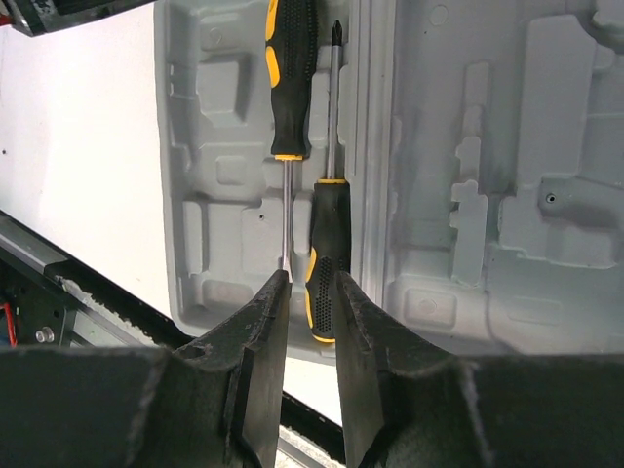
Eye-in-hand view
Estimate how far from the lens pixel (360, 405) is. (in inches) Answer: 2.6 inches.
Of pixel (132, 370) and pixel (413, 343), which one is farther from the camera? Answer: Pixel (413, 343).
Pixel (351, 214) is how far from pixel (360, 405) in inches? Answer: 4.9 inches.
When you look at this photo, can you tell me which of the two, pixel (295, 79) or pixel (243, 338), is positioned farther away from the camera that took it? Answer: Pixel (295, 79).
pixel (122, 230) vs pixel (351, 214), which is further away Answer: Pixel (122, 230).
